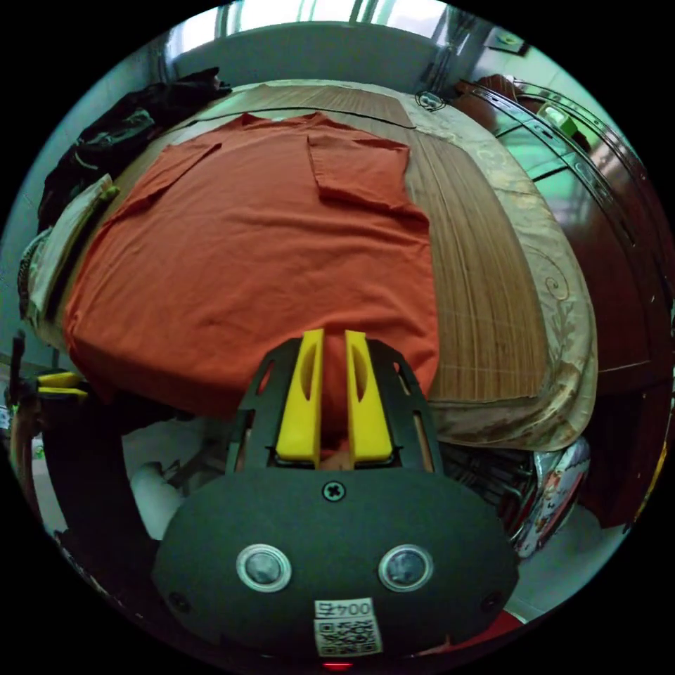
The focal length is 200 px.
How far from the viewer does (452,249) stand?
0.761ft

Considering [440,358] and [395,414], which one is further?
[440,358]

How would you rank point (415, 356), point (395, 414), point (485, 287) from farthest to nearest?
point (485, 287), point (415, 356), point (395, 414)

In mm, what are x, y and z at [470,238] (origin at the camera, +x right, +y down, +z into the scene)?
(209, -165, 244)

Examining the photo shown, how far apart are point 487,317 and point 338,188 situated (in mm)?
259

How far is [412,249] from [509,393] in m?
0.221

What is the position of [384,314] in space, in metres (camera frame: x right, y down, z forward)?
(0.046, -0.027, 0.191)

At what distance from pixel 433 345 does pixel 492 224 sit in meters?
0.313

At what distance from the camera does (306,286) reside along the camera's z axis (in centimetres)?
18.9

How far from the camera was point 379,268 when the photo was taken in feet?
0.670

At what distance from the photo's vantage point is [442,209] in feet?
0.835

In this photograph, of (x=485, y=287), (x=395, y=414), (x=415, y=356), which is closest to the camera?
(x=395, y=414)

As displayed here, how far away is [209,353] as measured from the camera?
0.162 m

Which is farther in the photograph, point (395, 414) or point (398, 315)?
point (398, 315)

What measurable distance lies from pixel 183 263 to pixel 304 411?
23.7cm

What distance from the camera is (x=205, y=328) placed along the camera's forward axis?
0.548 feet

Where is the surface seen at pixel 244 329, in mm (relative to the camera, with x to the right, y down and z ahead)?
(-89, -12, 172)

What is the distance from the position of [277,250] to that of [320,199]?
4.03 inches

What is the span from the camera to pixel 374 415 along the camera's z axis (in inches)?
2.83

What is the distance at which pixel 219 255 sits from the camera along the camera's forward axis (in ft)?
0.614

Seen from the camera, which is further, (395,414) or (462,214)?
(462,214)

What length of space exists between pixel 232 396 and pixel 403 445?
0.529 ft

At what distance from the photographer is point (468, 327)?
0.204 m
